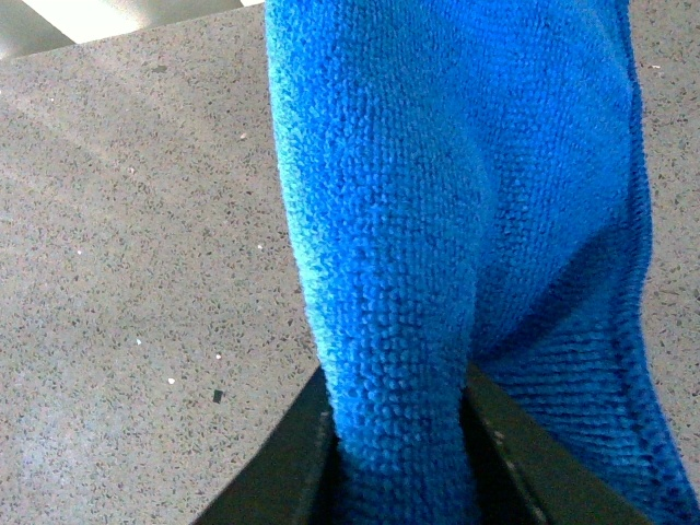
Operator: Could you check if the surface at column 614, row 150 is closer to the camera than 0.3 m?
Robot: yes
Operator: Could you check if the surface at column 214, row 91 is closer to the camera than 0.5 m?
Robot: yes
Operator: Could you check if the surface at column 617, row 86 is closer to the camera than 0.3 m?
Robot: yes
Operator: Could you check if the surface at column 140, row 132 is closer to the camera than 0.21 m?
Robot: no
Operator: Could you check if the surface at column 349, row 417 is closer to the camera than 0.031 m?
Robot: no
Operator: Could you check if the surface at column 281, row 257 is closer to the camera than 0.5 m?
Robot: yes
